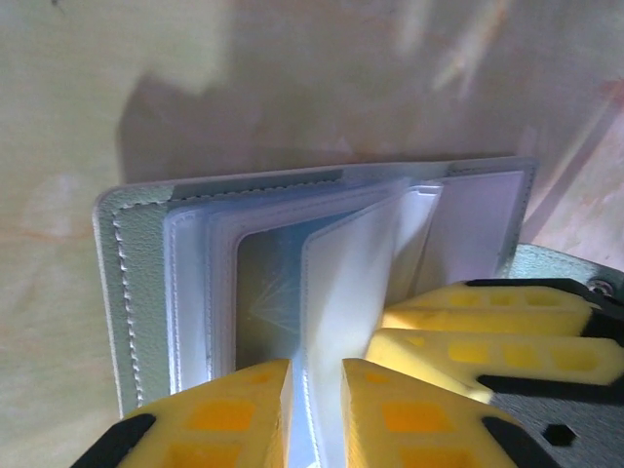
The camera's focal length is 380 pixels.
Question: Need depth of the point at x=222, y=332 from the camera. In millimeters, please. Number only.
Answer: 83

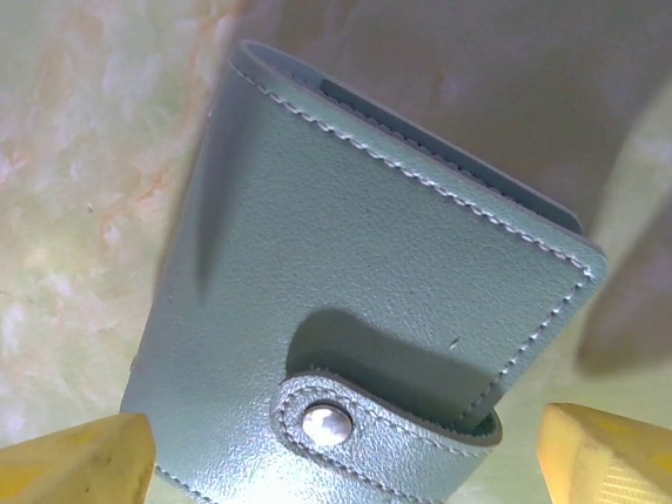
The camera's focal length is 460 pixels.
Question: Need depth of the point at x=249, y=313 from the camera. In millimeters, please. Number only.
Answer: 84

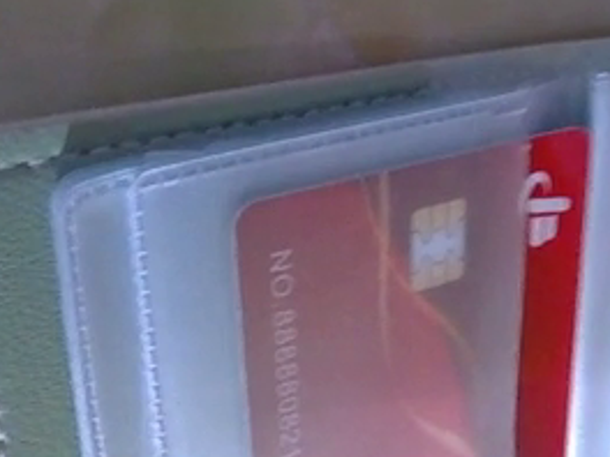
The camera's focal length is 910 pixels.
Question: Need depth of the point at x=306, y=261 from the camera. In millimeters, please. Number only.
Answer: 101

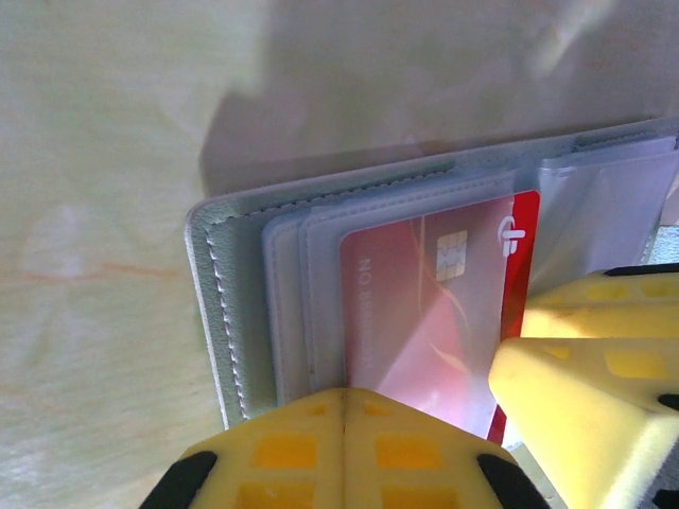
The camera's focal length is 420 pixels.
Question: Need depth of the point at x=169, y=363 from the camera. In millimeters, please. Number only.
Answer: 78

